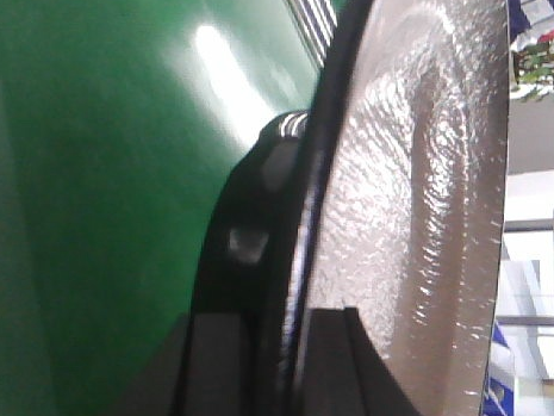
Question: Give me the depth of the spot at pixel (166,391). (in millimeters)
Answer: 84 millimeters

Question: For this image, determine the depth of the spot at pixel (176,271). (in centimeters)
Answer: 36 centimeters

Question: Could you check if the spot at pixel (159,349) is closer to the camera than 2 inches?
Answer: no

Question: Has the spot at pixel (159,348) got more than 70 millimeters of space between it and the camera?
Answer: yes

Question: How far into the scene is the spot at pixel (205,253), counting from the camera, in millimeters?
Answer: 149 millimeters

